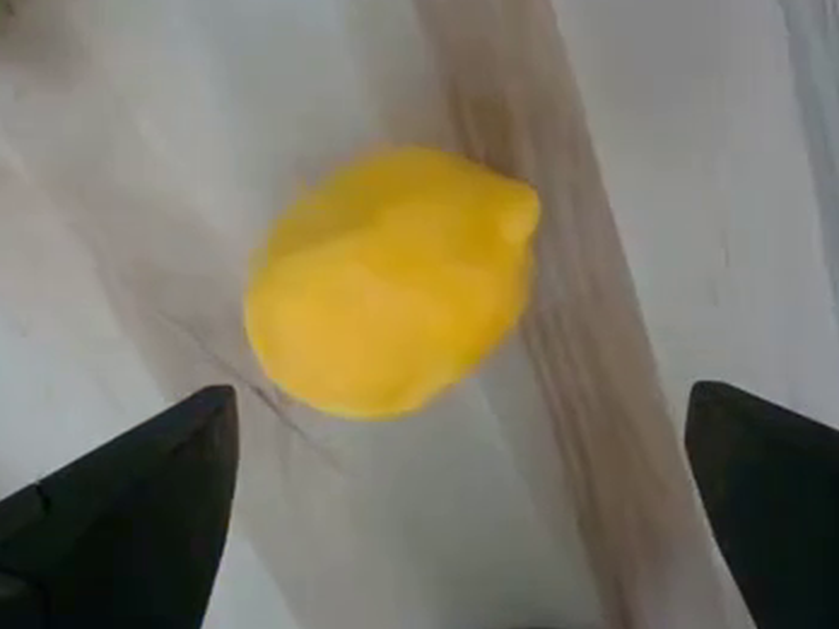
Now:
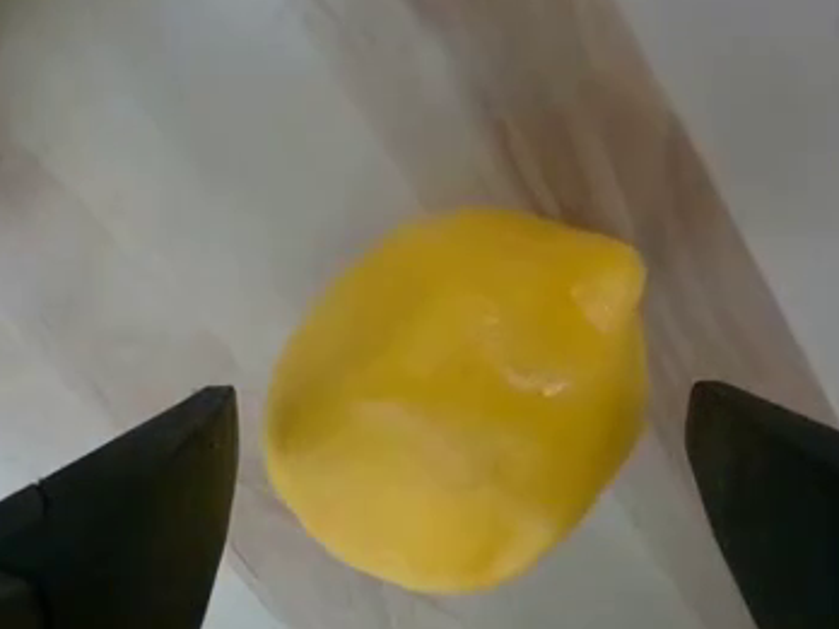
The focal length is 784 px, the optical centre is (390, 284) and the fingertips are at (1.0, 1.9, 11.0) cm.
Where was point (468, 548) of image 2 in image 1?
[385, 386]
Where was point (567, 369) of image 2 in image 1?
[482, 268]
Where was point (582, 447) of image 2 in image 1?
[478, 325]
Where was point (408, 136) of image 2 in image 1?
[388, 86]
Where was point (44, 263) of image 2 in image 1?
[69, 129]
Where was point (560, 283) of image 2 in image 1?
[488, 208]
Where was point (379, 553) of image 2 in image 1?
[315, 382]
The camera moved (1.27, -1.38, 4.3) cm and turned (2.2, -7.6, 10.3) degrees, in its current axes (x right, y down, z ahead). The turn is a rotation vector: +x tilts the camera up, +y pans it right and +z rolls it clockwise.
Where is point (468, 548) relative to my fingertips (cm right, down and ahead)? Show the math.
In image 1: (385, 386)
Lens distortion: small
Corrected for the turn = (385, 386) rotated by (-2.2, 7.6, -10.3) degrees = (511, 408)
Shift in y = 408 − 548 = -140 px
Pixels from centre = 408 − 284 = 124 px
Depth = (focal length × move down − pixels from centre × move ahead) / shift = (784 × (-1.38) − 124 × 4.3) / (-140) = (-1081.92 − 533.2) / (-140) = -1615.12 / (-140) = 11.5 cm
Right of the camera = (x − centre x) × depth / focal length = (468 − 390) × 11.5 / 784 = 1.1 cm
Down from the camera = (y − centre y) × depth / focal length = (548 − 284) × 11.5 / 784 = 3.9 cm
From the fingertips = (right, down, depth) − fingertips = (1.1, 3.9, 11.5) − (1.0, 1.9, 11.0) = (0.1, 2.0, 0.5) cm
Would closing now pinch that exact spot? no
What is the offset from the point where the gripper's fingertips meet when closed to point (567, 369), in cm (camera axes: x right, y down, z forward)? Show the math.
In image 1: (482, 268)
Lens distortion: small
Corrected for the turn = (482, 268) rotated by (-2.2, 7.6, -10.3) degrees = (587, 272)
Shift in y = 272 − 369 = -97 px
Pixels from centre = 272 − 284 = -12 px
Depth = (focal length × move down − pixels from centre × move ahead) / shift = (784 × (-1.38) − (-12) × 4.3) / (-97) = (-1081.92 − (-51.6)) / (-97) = -1030.32 / (-97) = 10.6 cm
Right of the camera = (x − centre x) × depth / focal length = (567 − 390) × 10.6 / 784 = 2.4 cm
Down from the camera = (y − centre y) × depth / focal length = (369 − 284) × 10.6 / 784 = 1.1 cm
From the fingertips = (right, down, depth) − fingertips = (2.4, 1.1, 10.6) − (1.0, 1.9, 11.0) = (1.4, -0.8, -0.4) cm
Would closing now pinch that exact spot? yes
